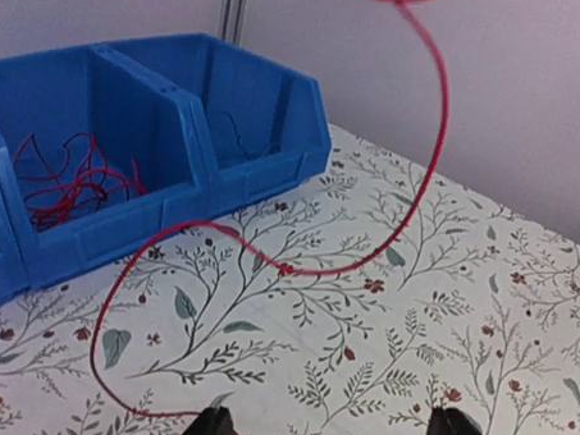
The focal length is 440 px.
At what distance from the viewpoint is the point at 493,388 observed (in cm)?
28.0

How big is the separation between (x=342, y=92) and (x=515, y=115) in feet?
0.88

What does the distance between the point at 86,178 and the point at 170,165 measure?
0.389 ft

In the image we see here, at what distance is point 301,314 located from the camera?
31.8cm

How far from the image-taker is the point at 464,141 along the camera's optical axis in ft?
1.89

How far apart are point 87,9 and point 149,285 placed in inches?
16.22

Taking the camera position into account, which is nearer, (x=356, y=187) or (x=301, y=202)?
(x=301, y=202)

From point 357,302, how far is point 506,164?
0.35 m

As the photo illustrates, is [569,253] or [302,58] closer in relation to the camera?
[569,253]

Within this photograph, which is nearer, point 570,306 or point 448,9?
point 570,306

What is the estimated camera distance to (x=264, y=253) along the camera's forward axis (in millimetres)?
367

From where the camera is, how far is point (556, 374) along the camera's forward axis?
29.4 cm

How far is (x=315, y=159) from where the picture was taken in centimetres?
42.9

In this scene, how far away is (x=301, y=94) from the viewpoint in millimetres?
427

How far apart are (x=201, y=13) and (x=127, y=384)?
618mm

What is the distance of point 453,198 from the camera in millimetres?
505

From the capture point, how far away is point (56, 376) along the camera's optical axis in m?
0.23

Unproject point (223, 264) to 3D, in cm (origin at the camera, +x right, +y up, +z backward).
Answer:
(-5.4, -3.7, -34.7)

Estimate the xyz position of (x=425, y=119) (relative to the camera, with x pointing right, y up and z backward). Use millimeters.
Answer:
(195, 142, -598)

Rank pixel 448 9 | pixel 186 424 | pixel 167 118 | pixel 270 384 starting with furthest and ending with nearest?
pixel 448 9 > pixel 167 118 > pixel 270 384 > pixel 186 424

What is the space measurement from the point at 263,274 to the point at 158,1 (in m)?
0.48

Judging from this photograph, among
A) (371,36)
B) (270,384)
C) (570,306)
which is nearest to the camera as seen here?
(270,384)

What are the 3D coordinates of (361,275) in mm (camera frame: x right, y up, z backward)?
(61, -50, -365)
